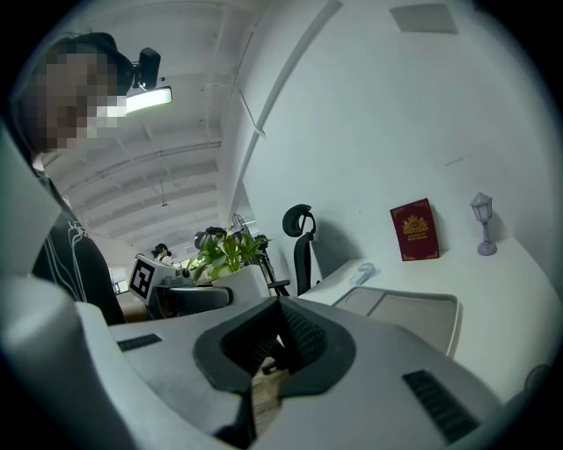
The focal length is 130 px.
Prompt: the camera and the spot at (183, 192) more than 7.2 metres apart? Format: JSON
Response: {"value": false}

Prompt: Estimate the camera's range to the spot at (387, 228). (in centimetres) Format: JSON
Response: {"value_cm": 50.5}

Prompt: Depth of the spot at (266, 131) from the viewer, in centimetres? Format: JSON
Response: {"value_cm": 105.4}

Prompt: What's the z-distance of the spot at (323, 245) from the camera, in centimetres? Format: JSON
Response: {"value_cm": 90.1}

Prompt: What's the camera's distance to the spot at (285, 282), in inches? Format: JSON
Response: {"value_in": 40.9}

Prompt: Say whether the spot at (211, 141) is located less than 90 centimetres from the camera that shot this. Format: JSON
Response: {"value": false}

